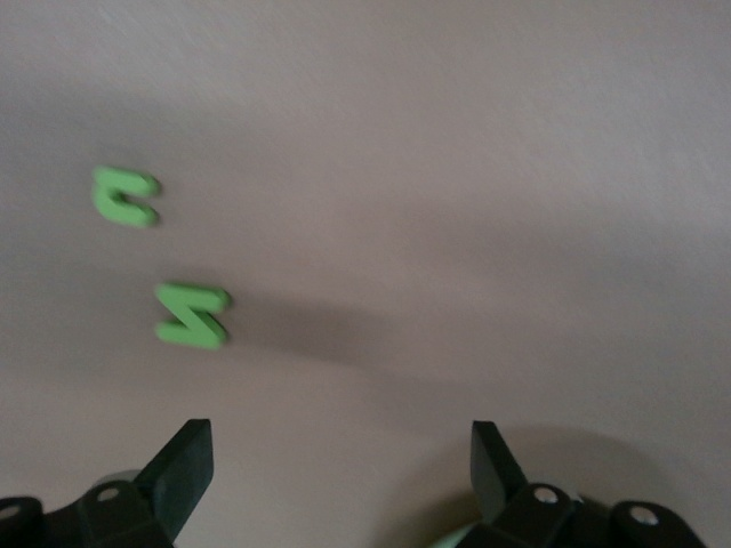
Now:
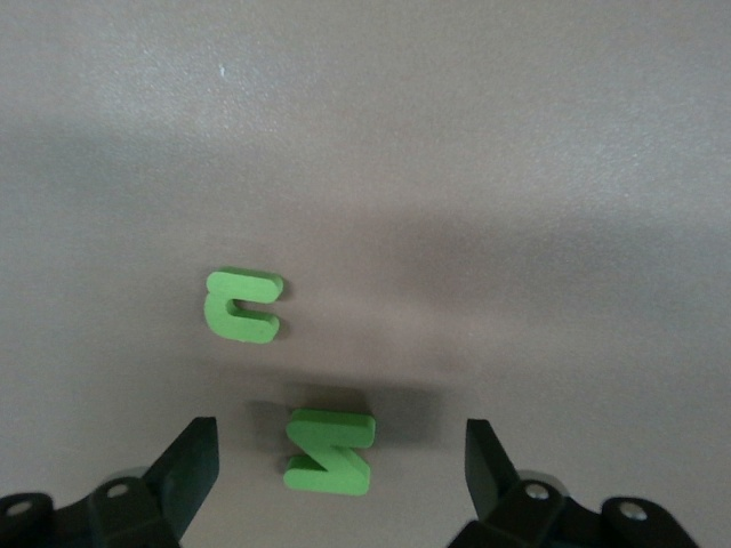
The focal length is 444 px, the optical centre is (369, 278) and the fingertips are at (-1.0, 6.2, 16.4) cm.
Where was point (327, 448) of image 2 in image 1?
[186, 309]
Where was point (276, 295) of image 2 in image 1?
[149, 192]
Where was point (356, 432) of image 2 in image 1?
[208, 298]
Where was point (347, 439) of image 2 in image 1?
[200, 303]
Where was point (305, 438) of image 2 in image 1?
[170, 301]
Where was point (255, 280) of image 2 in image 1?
[132, 177]
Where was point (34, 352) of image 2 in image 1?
out of view
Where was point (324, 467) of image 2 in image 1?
[186, 325]
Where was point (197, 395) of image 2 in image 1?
[80, 262]
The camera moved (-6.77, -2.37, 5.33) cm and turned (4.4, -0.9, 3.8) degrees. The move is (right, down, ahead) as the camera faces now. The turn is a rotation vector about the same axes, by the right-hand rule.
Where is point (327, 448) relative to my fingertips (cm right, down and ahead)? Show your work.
Same point in image 1: (186, 309)
Lens distortion: small
Corrected for the turn = (186, 309) rotated by (-4.4, 0.9, -3.8) degrees = (196, 355)
Parallax in x = 196 - 327 = -131 px
Pixels from centre = 196 - 369 = -173 px
Depth = (focal length * move right - pixels from centre * move ahead) / parallax = (444 * (-6.77) - (-173) * 5.33) / (-131) = (-3005.88 - (-922.09)) / (-131) = -2083.79 / (-131) = 15.9 cm
Right of the camera = (x - centre x) * depth / focal length = (327 - 369) * 15.9 / 444 = -1.5 cm
Down from the camera = (y - centre y) * depth / focal length = (448 - 278) * 15.9 / 444 = 6.1 cm
Offset = (right, down, depth) - fingertips = (-1.5, 6.1, 15.9) - (-1.0, 6.2, 16.4) = (-0.5, -0.1, -0.5) cm
Between the fingers? yes
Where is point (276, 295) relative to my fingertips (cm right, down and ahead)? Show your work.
Same point in image 1: (149, 192)
Lens distortion: small
Corrected for the turn = (149, 192) rotated by (-4.4, 0.9, -3.8) degrees = (156, 242)
Parallax in x = 156 - 276 = -120 px
Pixels from centre = 156 - 369 = -213 px
Depth = (focal length * move right - pixels from centre * move ahead) / parallax = (444 * (-6.77) - (-213) * 5.33) / (-120) = (-3005.88 - (-1135.29)) / (-120) = -1870.59 / (-120) = 15.6 cm
Right of the camera = (x - centre x) * depth / focal length = (276 - 369) * 15.6 / 444 = -3.3 cm
Down from the camera = (y - centre y) * depth / focal length = (295 - 278) * 15.6 / 444 = 0.6 cm
Offset = (right, down, depth) - fingertips = (-3.3, 0.6, 15.6) - (-1.0, 6.2, 16.4) = (-2.3, -5.6, -0.8) cm
Between the fingers? no
